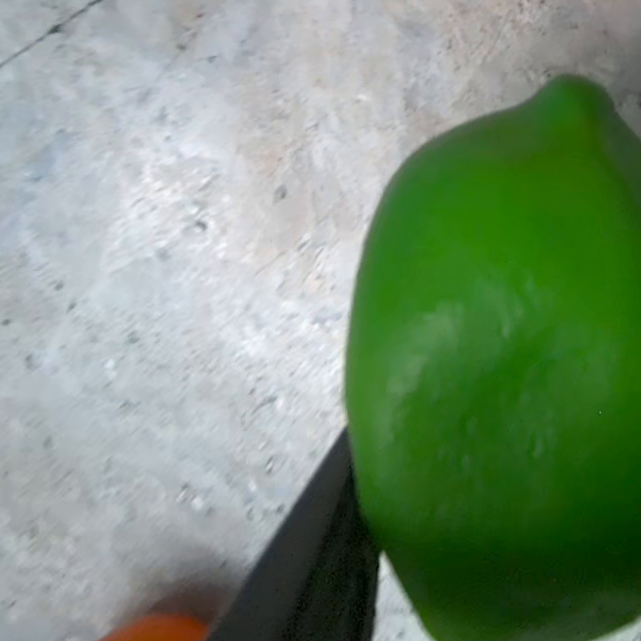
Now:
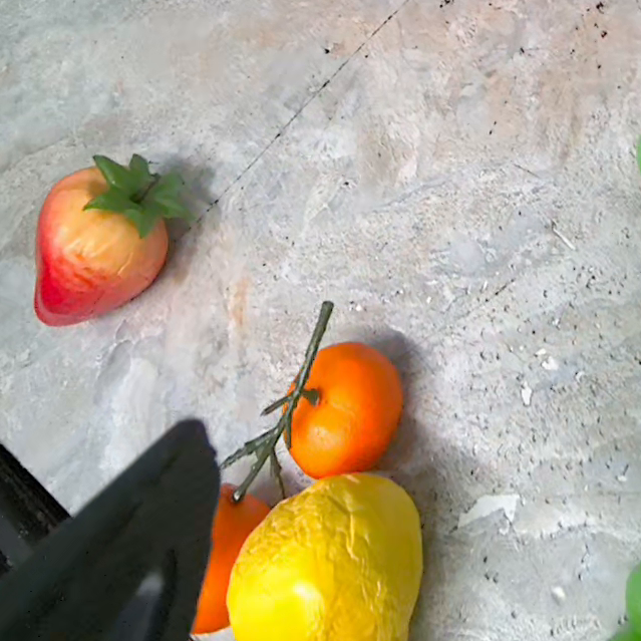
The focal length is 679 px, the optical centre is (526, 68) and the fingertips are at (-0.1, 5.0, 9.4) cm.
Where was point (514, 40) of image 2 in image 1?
[634, 63]
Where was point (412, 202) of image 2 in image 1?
[341, 336]
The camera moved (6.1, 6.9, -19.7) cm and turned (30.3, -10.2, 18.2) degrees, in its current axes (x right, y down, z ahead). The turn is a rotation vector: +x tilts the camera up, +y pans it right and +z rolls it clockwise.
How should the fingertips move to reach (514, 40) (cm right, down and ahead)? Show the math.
Same point in image 1: (634, 63)
Lens distortion: small
With the camera's turn undone = (634, 63) rotated by (-30.3, 10.2, -18.2) degrees = (845, 396)
Shift in y = 396 − 40 = 356 px
Pixels from centre = 396 − 68 = 328 px
Depth = (focal length × move down − pixels from centre × move ahead) ÷ shift = (679 × 6.9 − 328 × (-19.7)) ÷ 356 = (4685.1 − (-6461.6)) ÷ 356 = 11146.7 ÷ 356 = 31.3 cm
Right of the camera = (x − centre x) × depth ÷ focal length = (514 − 526) × 31.3 ÷ 679 = -0.6 cm
Down from the camera = (y − centre y) × depth ÷ focal length = (40 − 68) × 31.3 ÷ 679 = -1.3 cm
From the fingertips = (right, down, depth) − fingertips = (-0.6, -1.3, 31.3) − (-0.1, 5.0, 9.4) = (-0.5, -6.3, 21.9) cm
Is that point where the fingertips would close? no
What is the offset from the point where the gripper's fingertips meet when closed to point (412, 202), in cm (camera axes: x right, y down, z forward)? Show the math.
Same point in image 1: (341, 336)
Lens distortion: small
With the camera's turn undone = (341, 336) rotated by (-30.3, 10.2, -18.2) degrees = (619, 965)
Shift in y = 965 − 202 = 763 px
Pixels from centre = 965 − 68 = 897 px
Depth = (focal length × move down − pixels from centre × move ahead) ÷ shift = (679 × 6.9 − 897 × (-19.7)) ÷ 763 = (4685.1 − (-17670.9)) ÷ 763 = 22356 ÷ 763 = 29.3 cm
Right of the camera ≈ -4.9 cm
Down from the camera ≈ 5.4 cm
From the fingertips = (right, down, depth) − fingertips = (-4.9, 5.4, 29.3) − (-0.1, 5.0, 9.4) = (-4.8, 0.4, 19.9) cm
Is that point where the fingertips would close? no
